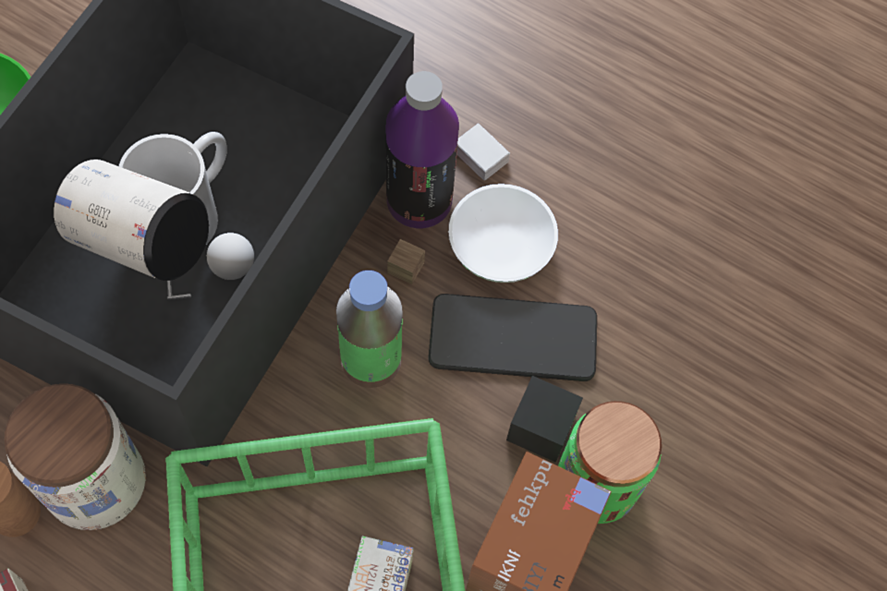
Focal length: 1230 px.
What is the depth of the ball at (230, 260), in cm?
112.1
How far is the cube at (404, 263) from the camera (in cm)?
109.3
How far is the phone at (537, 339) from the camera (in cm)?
112.0
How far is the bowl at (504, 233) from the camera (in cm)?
115.0
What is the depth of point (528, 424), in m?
1.05
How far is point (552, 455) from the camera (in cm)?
107.2
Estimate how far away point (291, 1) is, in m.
1.10
